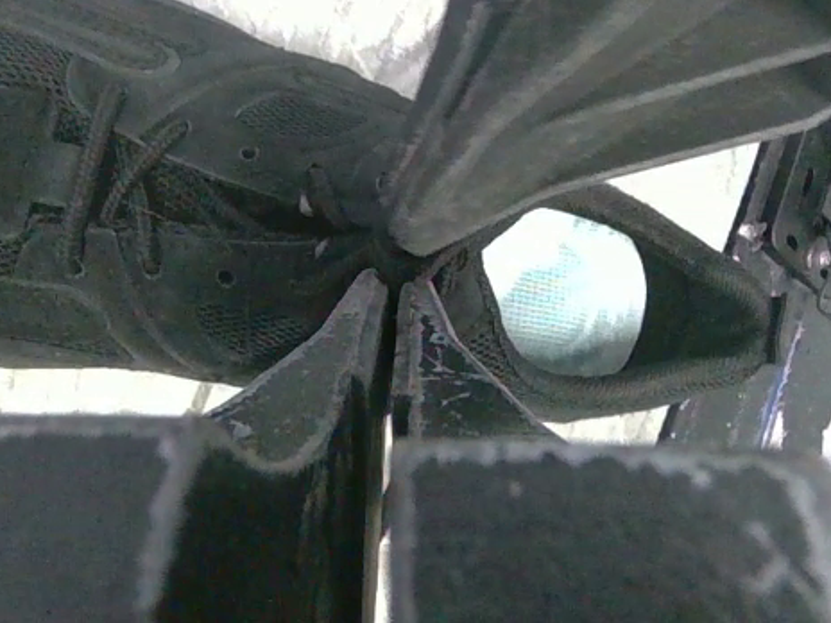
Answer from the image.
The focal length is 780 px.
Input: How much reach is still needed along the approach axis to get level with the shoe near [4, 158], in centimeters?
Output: 1.8cm
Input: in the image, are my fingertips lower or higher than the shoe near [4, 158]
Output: lower
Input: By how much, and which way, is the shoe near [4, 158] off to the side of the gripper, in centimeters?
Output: 7.6cm left
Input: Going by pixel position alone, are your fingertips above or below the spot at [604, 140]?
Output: below
